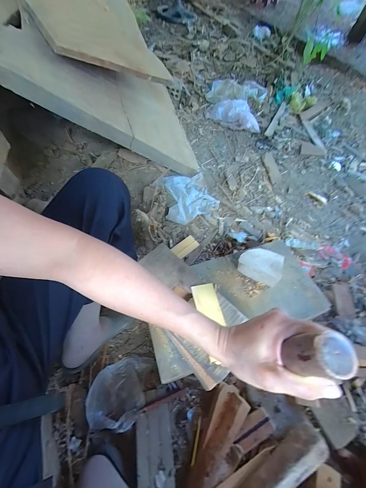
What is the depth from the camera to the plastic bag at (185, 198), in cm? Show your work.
Edge pixels: (166, 215), (219, 202)
True size parallel to the image plane: about 21.9 cm
Size in the image = sqrt((219 - 166)^2 + (215 - 202)^2) = 55 px
Focal length: about 210 px
Distance = focal length * true size / size in the image = 210 * 21.9 / 55 = 83.6 cm
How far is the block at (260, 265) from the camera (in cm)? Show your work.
Edge pixels: (239, 257), (282, 273)
True size parallel to the image plane: about 12.5 cm
Size in the image = sqrt((282 - 239)^2 + (273 - 257)^2) = 46 px
Distance = focal length * true size / size in the image = 210 * 12.5 / 46 = 57.1 cm
